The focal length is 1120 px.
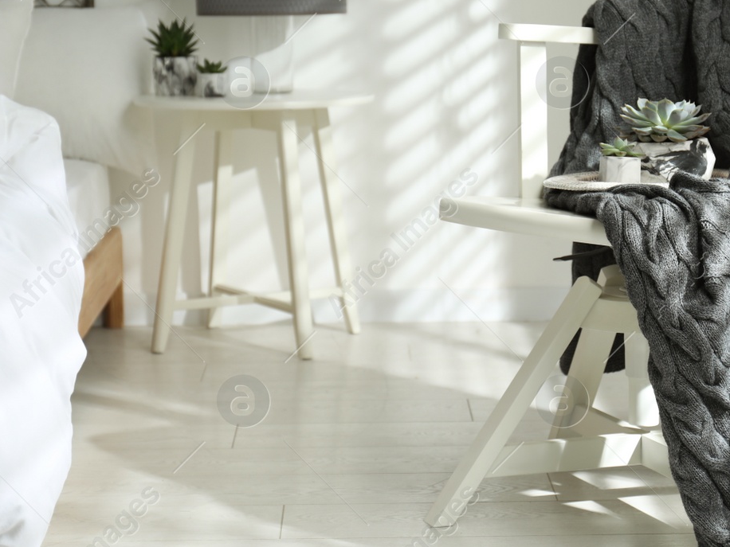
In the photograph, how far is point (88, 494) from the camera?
2.09 metres

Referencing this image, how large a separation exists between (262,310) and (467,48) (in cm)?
96

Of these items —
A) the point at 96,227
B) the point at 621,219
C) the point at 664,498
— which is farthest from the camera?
the point at 96,227

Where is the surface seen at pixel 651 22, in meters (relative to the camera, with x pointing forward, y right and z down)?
(2.10, 0.55, -0.48)

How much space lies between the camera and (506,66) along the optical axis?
3.19m

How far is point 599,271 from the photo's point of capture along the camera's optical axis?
81.0 inches

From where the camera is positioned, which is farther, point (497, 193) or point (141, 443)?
point (497, 193)

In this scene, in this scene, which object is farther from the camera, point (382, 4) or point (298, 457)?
point (382, 4)

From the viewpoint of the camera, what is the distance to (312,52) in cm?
317

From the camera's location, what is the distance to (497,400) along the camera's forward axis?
263cm

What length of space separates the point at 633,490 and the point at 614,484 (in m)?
0.04

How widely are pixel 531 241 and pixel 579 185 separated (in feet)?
4.59

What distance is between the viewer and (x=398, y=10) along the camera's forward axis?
10.4 ft

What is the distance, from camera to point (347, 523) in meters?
1.94

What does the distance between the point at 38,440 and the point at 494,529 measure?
760 millimetres

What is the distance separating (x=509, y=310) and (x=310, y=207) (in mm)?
661

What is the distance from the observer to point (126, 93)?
300cm

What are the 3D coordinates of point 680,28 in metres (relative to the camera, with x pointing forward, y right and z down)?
(2.12, 0.61, -0.47)

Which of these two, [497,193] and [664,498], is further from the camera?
[497,193]

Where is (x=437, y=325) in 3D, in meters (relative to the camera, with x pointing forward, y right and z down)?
(3.27, 0.21, 0.15)

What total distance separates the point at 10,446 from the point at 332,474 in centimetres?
72

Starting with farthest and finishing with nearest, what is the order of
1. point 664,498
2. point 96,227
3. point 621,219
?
point 96,227 → point 664,498 → point 621,219

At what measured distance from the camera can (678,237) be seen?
5.51ft
